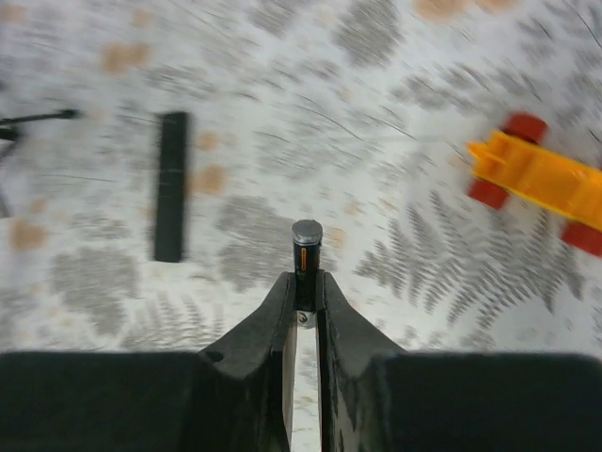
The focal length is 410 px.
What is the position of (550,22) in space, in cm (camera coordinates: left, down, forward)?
(-17.3, -14.1, 27.6)

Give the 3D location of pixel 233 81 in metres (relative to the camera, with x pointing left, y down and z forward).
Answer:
(0.064, -0.138, 0.392)

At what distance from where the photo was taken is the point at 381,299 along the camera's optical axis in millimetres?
321

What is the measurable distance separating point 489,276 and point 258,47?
283 mm

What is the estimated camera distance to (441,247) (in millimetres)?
303

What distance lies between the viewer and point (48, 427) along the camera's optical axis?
0.031 m

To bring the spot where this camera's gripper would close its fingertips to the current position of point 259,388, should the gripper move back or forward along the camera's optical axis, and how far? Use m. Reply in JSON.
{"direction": "back", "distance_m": 0.099}

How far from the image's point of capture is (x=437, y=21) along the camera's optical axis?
31.0cm

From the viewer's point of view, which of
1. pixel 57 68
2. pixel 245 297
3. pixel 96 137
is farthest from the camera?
pixel 57 68

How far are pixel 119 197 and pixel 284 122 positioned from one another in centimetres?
21.5

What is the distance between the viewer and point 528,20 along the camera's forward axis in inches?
11.13

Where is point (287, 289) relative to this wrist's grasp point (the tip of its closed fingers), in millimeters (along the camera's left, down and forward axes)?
(6, -1, -27)

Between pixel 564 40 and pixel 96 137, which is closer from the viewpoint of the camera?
pixel 564 40

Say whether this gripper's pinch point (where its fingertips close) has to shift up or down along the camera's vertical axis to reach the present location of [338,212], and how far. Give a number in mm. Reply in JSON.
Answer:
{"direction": "up", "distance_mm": 31}

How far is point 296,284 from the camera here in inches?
5.24

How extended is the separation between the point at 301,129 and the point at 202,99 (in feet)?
0.388

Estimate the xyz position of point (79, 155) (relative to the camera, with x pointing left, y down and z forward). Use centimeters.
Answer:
(26.4, -8.3, 48.7)

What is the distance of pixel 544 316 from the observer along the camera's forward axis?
271 millimetres

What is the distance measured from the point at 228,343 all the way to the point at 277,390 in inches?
0.69

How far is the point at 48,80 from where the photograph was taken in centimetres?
52.1

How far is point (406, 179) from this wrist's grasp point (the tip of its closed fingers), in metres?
0.194

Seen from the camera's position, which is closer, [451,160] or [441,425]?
[441,425]

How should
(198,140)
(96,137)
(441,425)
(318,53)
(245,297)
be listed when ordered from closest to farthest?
(441,425) → (318,53) → (245,297) → (198,140) → (96,137)

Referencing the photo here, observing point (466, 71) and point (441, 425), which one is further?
point (466, 71)

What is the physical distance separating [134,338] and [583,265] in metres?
0.417

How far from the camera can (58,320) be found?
0.495 m

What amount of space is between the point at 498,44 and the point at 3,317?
652 millimetres
